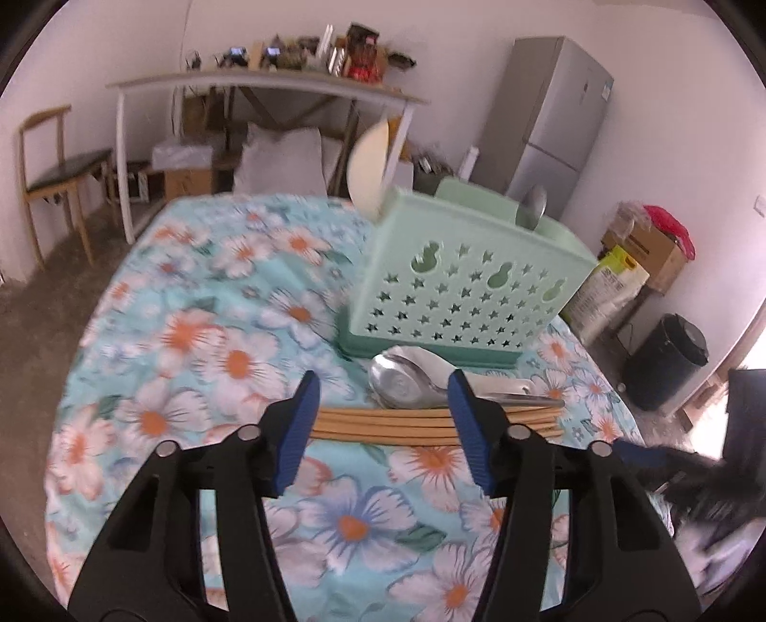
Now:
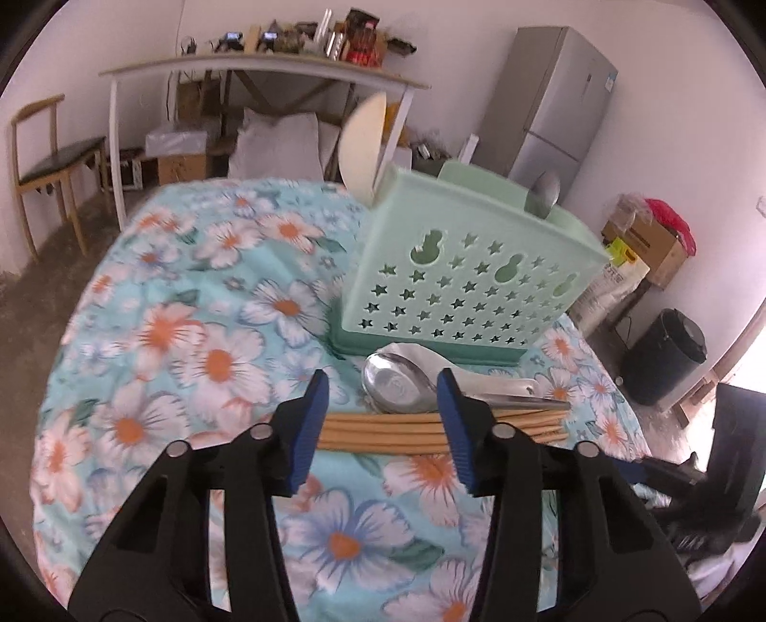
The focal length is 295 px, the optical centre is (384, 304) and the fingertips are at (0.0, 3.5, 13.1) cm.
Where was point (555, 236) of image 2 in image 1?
[543, 246]
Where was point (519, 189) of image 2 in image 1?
[511, 203]
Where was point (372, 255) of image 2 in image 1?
[377, 267]
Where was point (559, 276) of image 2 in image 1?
[548, 282]
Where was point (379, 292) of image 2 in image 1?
[384, 298]
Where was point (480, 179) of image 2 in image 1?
[474, 196]
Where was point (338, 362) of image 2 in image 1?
[347, 363]
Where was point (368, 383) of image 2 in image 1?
[375, 381]
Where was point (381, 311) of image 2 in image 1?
[385, 316]
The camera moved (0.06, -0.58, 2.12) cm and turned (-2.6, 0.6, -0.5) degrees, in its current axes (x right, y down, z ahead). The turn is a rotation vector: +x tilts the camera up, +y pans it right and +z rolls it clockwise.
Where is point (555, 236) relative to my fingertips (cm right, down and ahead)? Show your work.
Match in image 1: (543, 246)
Lens distortion: too large to triangulate
Depth ≈ 15.9 cm
Right of the camera ≈ 10.7 cm
Down from the camera ≈ -4.3 cm
From the fingertips = (right, down, depth) - fingertips = (10.7, -4.3, 15.9) - (0.0, 3.5, 13.1) = (10.7, -7.8, 2.8) cm
Between the fingers? no
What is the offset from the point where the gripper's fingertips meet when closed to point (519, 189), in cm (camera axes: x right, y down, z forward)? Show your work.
Match in image 1: (511, 203)
Lens distortion: too large to triangulate
Depth ≈ 19.7 cm
Right of the camera ≈ 10.3 cm
Down from the camera ≈ -8.9 cm
From the fingertips = (right, down, depth) - fingertips = (10.3, -8.9, 19.7) - (0.0, 3.5, 13.1) = (10.3, -12.4, 6.6) cm
Between the fingers? no
